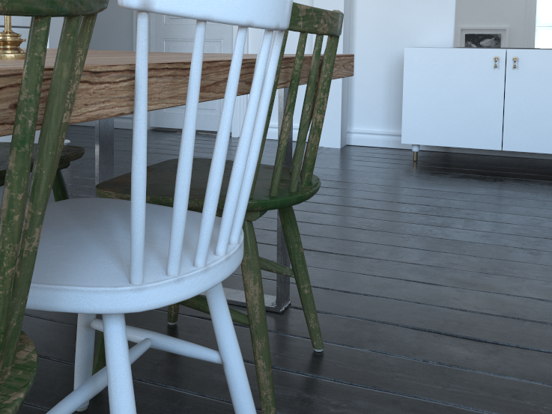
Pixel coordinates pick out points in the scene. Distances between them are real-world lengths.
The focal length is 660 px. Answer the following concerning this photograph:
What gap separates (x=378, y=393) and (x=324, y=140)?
338cm

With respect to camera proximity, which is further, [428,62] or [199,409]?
[428,62]

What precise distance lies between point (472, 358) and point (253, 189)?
0.75 meters

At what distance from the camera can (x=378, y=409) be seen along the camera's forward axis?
1.45 m

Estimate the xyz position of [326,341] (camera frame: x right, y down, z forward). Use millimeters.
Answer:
(127, 332, 1747)

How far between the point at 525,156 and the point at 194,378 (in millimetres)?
3567

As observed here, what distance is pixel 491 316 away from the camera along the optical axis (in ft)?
6.32

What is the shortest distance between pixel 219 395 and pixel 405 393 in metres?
0.40

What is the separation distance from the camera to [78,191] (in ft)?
10.7

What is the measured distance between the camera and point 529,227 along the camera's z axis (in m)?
2.82

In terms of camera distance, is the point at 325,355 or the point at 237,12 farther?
the point at 325,355

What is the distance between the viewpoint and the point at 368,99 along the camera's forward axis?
4.80 meters

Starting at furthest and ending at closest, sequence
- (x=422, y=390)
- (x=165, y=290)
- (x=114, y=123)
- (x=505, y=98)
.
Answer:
1. (x=114, y=123)
2. (x=505, y=98)
3. (x=422, y=390)
4. (x=165, y=290)

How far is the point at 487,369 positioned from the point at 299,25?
3.10ft

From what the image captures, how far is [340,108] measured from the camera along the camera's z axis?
4680 mm

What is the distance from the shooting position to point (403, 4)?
4.55m

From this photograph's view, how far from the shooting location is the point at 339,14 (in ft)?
4.33

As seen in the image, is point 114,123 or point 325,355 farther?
point 114,123

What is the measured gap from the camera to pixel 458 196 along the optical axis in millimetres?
3344

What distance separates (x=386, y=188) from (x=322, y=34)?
7.54 feet

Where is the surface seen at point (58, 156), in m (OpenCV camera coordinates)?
(-0.21, -0.05, 0.64)

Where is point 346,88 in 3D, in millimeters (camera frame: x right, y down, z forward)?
(516, -858, 4767)

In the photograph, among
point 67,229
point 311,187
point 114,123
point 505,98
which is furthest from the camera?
point 114,123
